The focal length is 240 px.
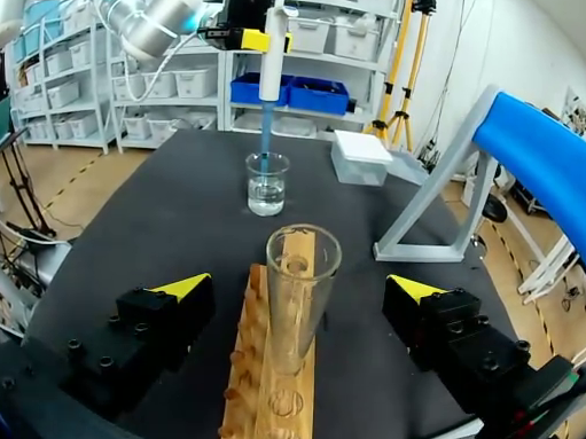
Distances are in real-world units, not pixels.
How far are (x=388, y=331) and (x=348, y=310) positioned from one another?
57mm

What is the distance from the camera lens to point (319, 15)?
56.60 inches

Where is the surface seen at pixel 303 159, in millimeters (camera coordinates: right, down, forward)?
(23, -135, 538)

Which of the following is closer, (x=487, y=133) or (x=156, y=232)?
(x=487, y=133)

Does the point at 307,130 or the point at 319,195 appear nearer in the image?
the point at 319,195

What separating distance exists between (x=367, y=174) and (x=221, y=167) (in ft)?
0.982

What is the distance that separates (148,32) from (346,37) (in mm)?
1390

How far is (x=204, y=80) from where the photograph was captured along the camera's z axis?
5.031 ft

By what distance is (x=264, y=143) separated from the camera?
1.088 ft

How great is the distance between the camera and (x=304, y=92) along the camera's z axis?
1472 millimetres

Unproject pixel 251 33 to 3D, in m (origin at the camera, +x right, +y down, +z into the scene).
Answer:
(-0.051, -0.214, 0.218)

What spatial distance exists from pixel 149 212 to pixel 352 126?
203.4 cm

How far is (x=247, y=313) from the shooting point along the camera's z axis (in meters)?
0.240

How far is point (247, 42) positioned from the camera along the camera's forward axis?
0.744ft

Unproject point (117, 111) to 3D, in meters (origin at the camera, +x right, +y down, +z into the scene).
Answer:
(-1.738, -0.987, 1.729)

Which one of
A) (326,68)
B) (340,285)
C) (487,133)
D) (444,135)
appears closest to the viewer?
(487,133)

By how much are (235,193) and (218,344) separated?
26.8 cm

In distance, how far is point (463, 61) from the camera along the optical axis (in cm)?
158.1

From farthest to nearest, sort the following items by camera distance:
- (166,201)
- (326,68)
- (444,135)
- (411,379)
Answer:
(444,135), (326,68), (166,201), (411,379)

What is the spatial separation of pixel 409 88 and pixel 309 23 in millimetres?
934

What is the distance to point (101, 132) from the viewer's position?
68.59 inches

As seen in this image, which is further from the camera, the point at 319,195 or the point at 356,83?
the point at 356,83

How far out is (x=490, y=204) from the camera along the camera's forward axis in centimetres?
124.6
